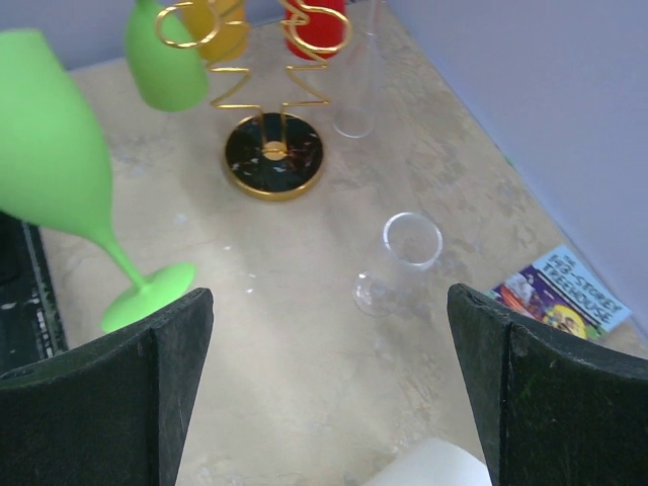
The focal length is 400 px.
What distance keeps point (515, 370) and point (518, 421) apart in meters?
0.012

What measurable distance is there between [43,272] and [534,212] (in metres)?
0.723

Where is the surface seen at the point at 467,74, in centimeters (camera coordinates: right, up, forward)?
(24.0, 30.7, 69.5)

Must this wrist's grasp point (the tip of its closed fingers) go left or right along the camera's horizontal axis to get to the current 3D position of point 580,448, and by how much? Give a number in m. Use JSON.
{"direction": "right", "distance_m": 0.046}

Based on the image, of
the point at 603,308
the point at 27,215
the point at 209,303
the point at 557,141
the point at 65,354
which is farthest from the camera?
the point at 557,141

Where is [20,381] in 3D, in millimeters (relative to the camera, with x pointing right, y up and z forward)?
(-54, -23, 68)

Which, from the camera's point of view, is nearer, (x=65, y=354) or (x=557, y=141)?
(x=65, y=354)

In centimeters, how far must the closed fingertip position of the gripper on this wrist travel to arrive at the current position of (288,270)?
41.1

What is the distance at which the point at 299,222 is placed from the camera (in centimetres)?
58.8

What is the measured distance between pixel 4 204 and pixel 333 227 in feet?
1.357

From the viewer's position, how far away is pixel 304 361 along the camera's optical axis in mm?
509

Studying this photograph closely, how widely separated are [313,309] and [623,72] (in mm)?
483

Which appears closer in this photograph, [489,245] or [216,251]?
[216,251]

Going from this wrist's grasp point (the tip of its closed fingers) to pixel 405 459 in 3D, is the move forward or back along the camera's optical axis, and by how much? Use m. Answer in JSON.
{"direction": "forward", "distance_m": 0.198}

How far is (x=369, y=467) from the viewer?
0.465 m

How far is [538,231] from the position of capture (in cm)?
61.7

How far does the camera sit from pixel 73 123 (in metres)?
0.219

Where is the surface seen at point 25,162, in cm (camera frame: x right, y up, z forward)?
(-16.1, 4.5, 20.7)

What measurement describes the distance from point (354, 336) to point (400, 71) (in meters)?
0.500

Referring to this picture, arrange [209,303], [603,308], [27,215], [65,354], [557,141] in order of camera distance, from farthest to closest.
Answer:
1. [557,141]
2. [603,308]
3. [27,215]
4. [209,303]
5. [65,354]

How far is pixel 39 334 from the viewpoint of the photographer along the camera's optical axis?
19.32 inches

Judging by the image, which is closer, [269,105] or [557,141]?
[557,141]

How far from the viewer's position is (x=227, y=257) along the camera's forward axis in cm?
55.7

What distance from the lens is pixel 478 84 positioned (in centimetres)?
68.1

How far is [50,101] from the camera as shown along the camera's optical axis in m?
0.210

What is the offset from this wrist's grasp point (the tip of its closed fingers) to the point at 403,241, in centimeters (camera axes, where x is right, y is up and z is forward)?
(7.5, 2.3, 25.7)

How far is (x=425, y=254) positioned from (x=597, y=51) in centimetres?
36.0
